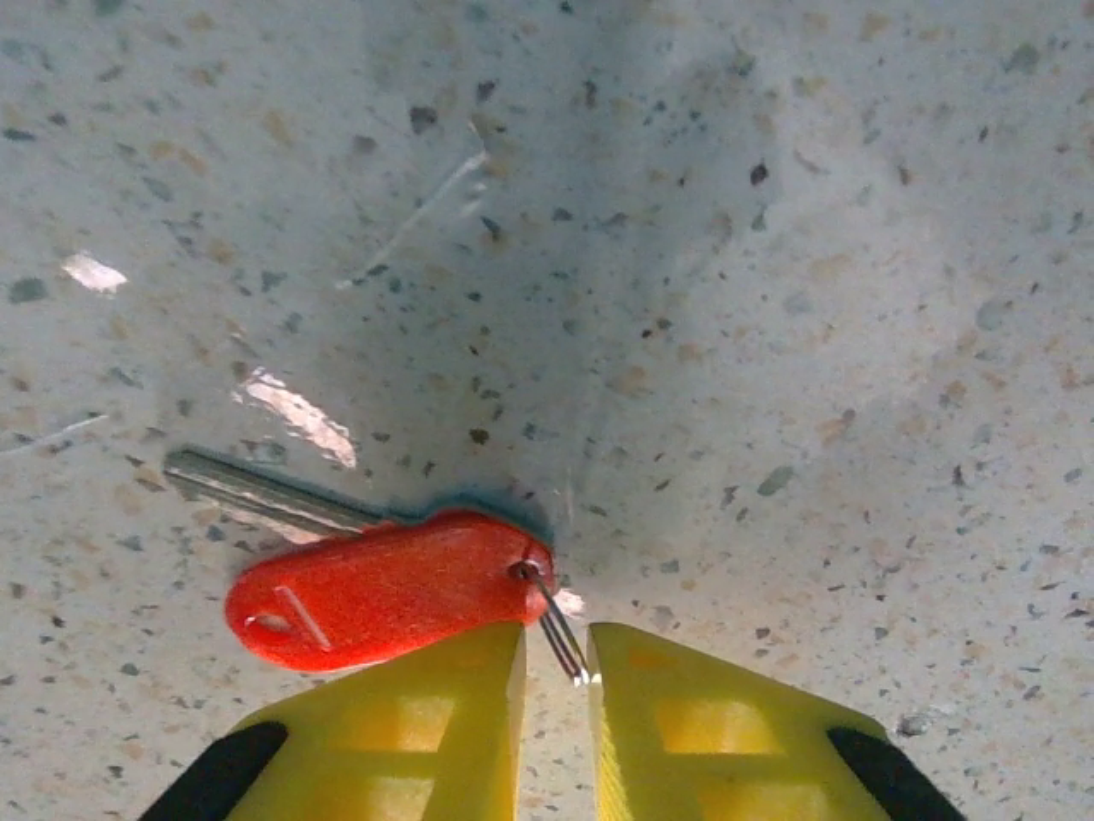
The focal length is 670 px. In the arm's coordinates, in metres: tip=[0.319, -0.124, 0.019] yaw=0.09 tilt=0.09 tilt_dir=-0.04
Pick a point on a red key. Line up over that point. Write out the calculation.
Red key: at (378, 594)
Where the gripper would land: (551, 612)
Offset right in the picture: about -0.024 m
Offset up in the picture: about 0.007 m
Picture right, in the arm's axes = (cos(yaw), sin(yaw)) = (cos(0.09), sin(0.09)) = (0.996, 0.090)
Picture up, in the arm's axes = (-sin(yaw), cos(yaw)) = (-0.090, 0.996)
Move = offset right * picture right + offset up * picture up = -0.024 * (0.996, 0.090) + 0.007 * (-0.090, 0.996) = (-0.025, 0.005) m
Goal = tip + move = (0.319, -0.124) + (-0.025, 0.005) = (0.294, -0.119) m
Distance to move = sqrt((-0.025)^2 + 0.005^2) = 0.025 m
Lined up before the move (within 0.02 m)? 0.025 >= 0.02, so no
